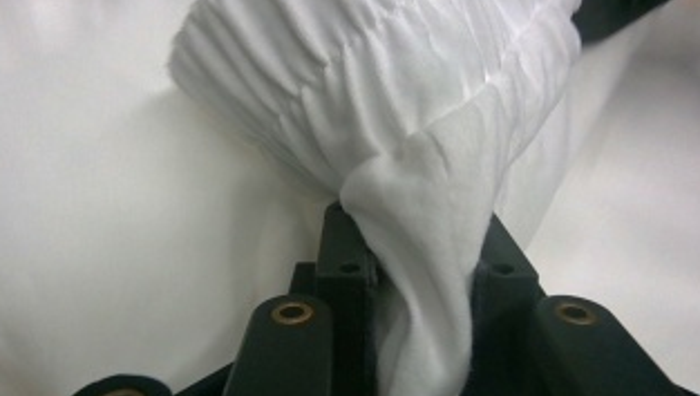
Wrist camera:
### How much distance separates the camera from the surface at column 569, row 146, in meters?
0.201 meters.

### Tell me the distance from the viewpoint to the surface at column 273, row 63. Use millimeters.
98 millimeters.

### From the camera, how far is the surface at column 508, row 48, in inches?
4.0 inches.

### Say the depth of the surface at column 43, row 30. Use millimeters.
203 millimeters.

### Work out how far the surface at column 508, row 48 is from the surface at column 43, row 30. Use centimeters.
19.1 centimeters.

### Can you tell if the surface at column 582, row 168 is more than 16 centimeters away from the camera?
Yes.

